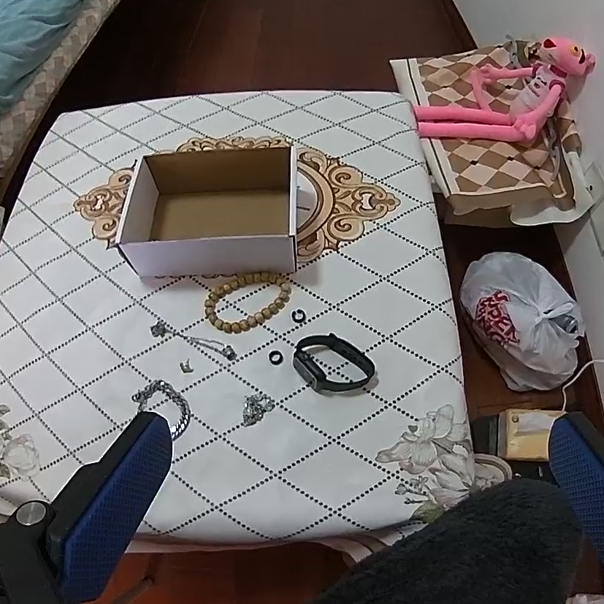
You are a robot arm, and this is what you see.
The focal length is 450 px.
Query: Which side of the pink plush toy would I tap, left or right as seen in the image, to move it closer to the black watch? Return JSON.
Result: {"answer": "right"}
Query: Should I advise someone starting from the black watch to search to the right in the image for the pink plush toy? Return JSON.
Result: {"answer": "yes"}
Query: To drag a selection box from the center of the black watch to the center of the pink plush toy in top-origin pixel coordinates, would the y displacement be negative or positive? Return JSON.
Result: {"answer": "negative"}
